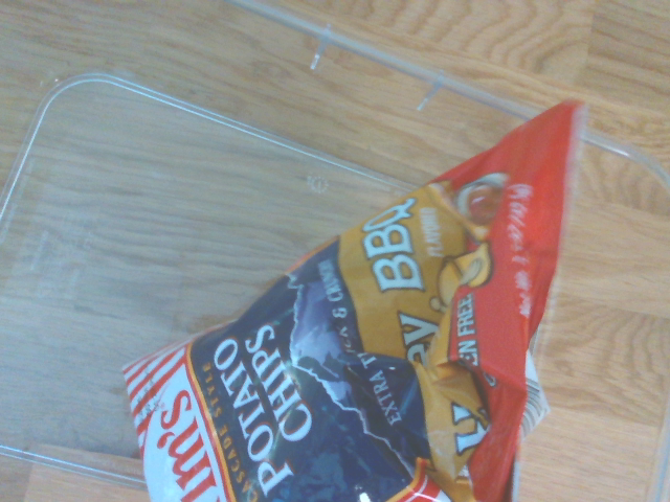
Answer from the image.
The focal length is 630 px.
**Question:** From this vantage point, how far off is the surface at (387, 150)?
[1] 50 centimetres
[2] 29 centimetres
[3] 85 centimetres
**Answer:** 2

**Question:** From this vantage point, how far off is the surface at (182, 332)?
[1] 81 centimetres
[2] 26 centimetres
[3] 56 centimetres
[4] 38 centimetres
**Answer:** 2

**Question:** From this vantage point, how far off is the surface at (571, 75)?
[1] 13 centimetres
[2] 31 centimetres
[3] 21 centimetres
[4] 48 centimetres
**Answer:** 2

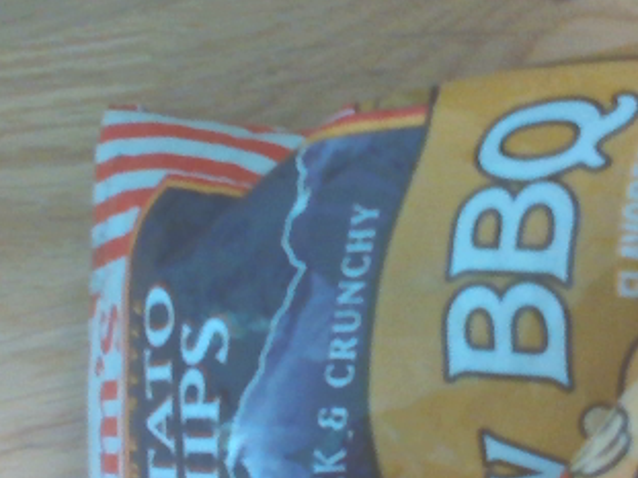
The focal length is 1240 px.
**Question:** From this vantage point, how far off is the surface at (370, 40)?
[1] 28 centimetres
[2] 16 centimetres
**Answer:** 1

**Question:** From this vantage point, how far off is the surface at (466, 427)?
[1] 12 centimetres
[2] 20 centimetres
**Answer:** 2

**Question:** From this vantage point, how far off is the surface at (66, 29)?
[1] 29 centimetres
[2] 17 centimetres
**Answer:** 1

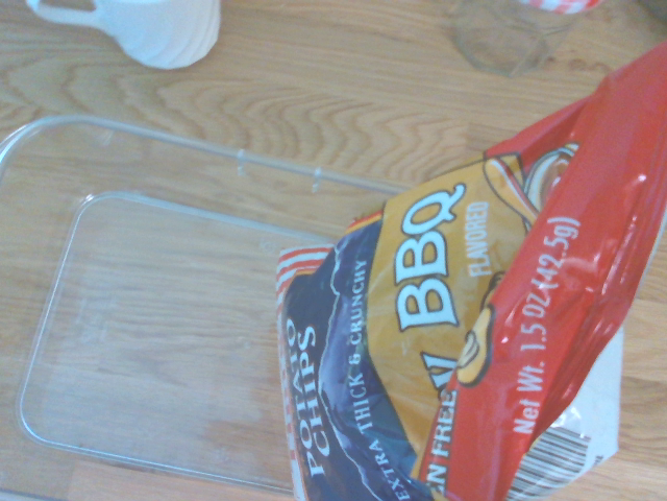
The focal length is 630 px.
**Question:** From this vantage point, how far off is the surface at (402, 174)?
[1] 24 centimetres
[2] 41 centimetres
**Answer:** 2

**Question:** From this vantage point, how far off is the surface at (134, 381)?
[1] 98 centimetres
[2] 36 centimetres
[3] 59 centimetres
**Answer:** 2

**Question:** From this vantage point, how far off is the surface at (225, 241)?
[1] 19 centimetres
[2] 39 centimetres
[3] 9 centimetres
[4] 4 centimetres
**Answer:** 2

